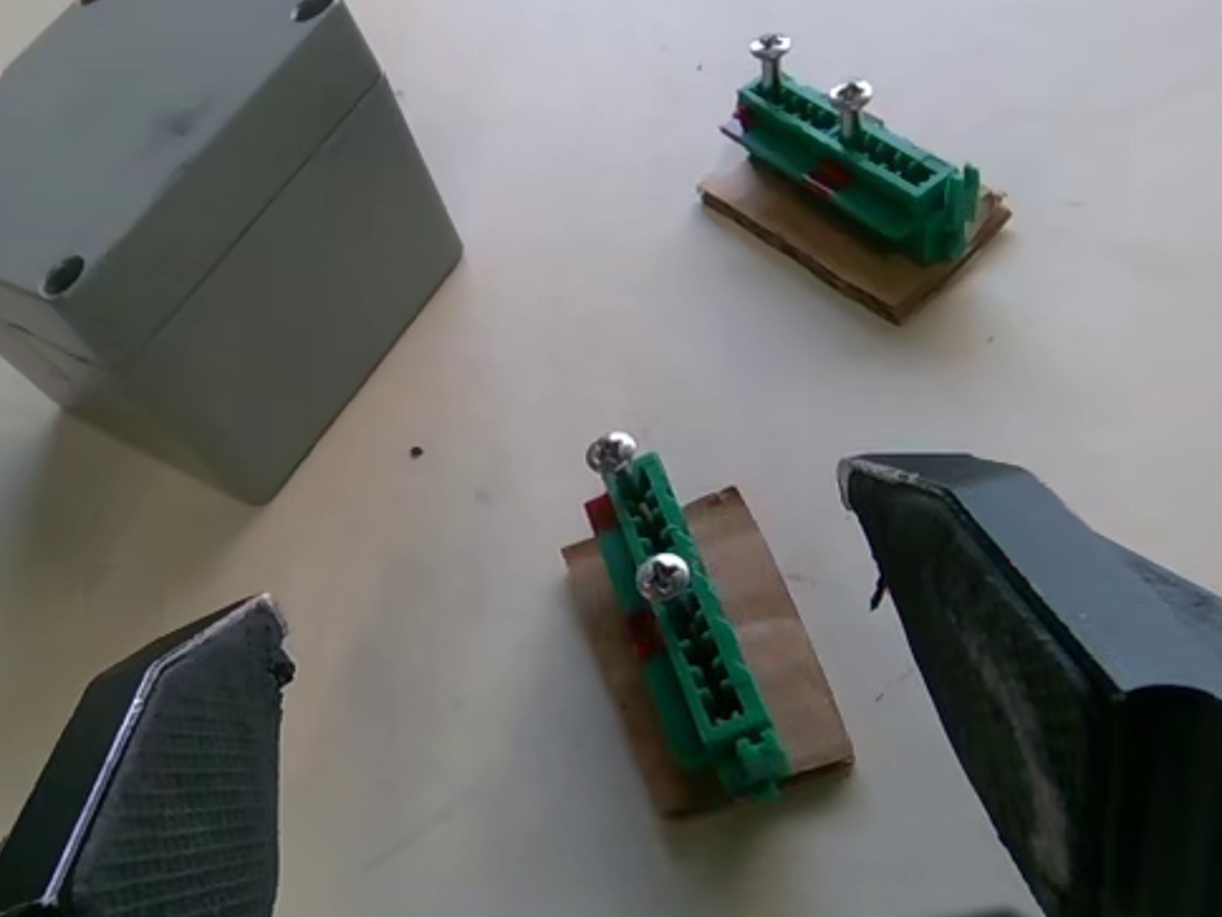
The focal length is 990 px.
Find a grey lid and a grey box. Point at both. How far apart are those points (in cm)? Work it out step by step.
Grey lid: at (137, 137), depth ≈ 15.6 cm
Grey box: at (188, 218), depth ≈ 15.0 cm
Gap across the image ≈ 1.8 cm
Depth gap = 15.6 − 15.0 = 0.6 cm
Distance = √(gap across the image² + depth gap²) = √(1.8² + 0.6²) = 1.9 cm
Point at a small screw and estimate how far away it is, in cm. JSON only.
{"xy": [849, 94], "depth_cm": 15.5}
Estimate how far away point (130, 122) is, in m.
0.159
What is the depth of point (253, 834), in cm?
8.8
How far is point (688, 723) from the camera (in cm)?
12.1
